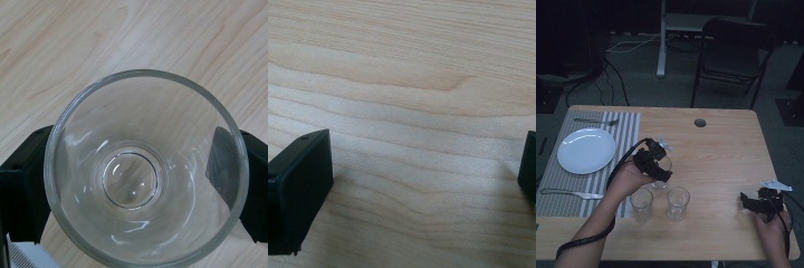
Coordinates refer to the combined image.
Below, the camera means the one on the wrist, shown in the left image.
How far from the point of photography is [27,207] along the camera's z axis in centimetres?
7.3

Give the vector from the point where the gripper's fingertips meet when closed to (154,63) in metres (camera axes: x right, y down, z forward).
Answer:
(0.019, -0.079, 0.131)

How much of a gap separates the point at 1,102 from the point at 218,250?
23.9 centimetres

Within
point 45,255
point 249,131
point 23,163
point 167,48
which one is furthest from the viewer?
point 167,48

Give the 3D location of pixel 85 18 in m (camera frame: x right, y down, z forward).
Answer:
(-0.053, -0.125, 0.258)

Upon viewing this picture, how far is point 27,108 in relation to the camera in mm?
230

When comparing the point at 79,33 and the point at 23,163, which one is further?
the point at 79,33

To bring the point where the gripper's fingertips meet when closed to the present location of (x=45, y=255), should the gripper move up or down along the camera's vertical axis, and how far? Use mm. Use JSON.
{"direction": "down", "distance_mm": 94}

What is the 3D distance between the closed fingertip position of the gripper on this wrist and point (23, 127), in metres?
0.154

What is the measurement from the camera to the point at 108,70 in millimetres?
242

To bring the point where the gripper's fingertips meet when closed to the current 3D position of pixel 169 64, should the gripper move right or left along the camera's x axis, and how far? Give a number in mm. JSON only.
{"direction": "right", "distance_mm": 34}

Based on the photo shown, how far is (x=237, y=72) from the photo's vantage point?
245 mm

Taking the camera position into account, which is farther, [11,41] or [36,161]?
[11,41]

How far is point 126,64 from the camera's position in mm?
245

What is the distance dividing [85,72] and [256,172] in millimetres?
197

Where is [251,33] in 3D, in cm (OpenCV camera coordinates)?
(12.0, -10.2, 25.6)

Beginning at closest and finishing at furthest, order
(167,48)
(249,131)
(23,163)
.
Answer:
1. (23,163)
2. (249,131)
3. (167,48)

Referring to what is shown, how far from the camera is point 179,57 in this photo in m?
0.248

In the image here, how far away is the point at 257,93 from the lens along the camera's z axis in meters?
0.239

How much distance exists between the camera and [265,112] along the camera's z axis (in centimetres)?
23.5

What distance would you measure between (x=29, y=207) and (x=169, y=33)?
0.763ft

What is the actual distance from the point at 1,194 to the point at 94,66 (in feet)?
0.633

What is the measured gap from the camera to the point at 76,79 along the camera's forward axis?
239 mm

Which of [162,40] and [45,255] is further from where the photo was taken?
[162,40]

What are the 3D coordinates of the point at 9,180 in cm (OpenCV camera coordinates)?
(-3.7, 1.4, 7.0)

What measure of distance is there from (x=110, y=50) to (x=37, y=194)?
20.2 centimetres
